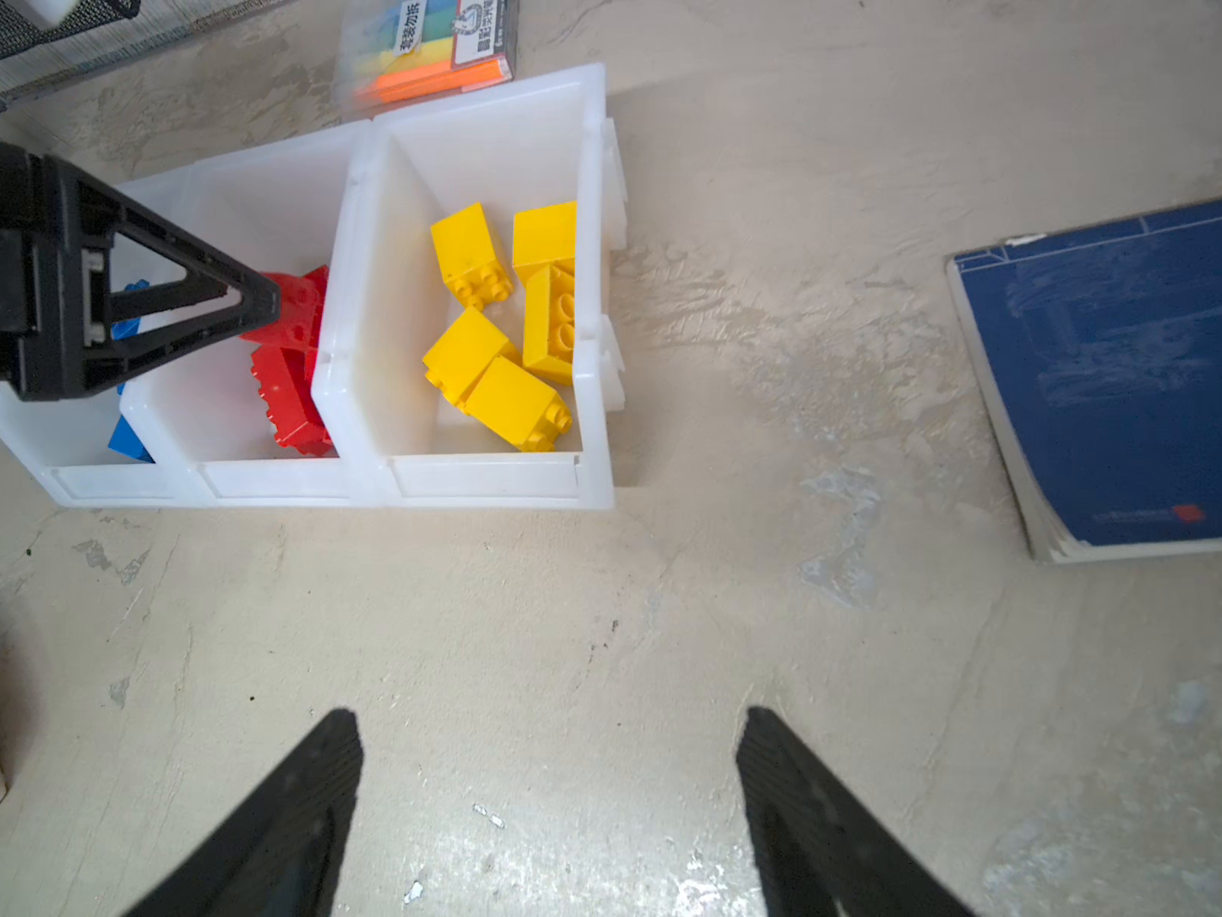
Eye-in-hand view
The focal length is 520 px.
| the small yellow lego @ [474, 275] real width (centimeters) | 3.3 |
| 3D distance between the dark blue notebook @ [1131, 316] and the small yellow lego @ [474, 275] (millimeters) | 286 |
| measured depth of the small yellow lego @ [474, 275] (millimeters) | 282 |
